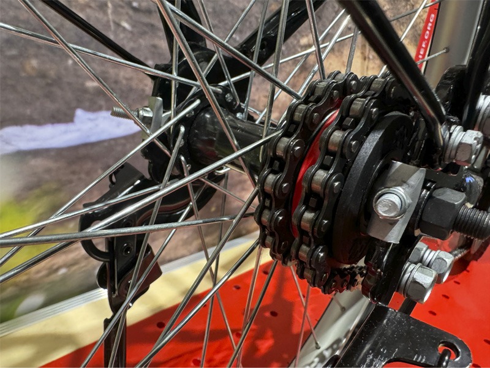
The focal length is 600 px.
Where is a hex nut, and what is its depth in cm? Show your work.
Position in the image: (441, 212)
Edge pixels: (429, 235), (454, 190)
Apparent span = sqrt((454 - 429)^2 + (235 - 190)^2) = 51 px
Actual span: about 1.7 cm
Depth = focal length * actual span / apparent span = 600 * 1.7 / 51 = 20.0 cm
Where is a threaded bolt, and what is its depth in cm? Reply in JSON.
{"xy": [390, 204], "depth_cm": 18.4}
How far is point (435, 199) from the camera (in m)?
0.197
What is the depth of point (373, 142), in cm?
18.7
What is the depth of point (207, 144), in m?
0.263
